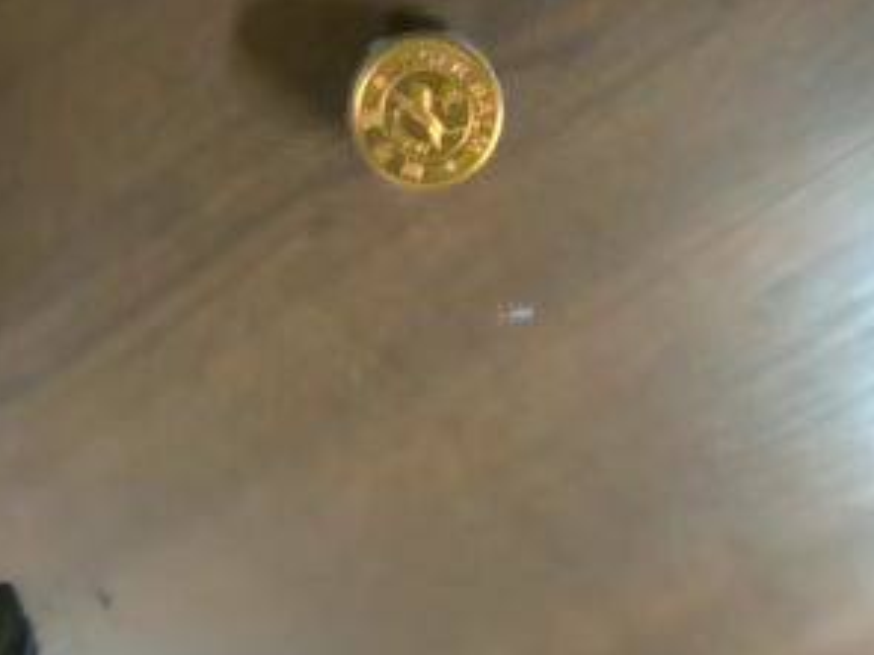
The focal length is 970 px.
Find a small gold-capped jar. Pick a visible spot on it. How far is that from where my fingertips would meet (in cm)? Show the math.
Where the fingertips would meet: pixel (487, 640), depth ≈ 9.5 cm
Small gold-capped jar: pixel (428, 96), depth ≈ 24.4 cm
Ahead = object depth − fingertip depth = 24.4 − 9.5 = 14.9 cm
Right of the fingertips ≈ -1.5 cm
Down from the fingertips ≈ -8.3 cm
Distance = √(ahead² + right² + down²) = √(14.9² + (-1.5)² + (-8.3)²) = 17.1 cm
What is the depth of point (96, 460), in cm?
32.2
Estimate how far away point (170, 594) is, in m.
0.336
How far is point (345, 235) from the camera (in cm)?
30.5
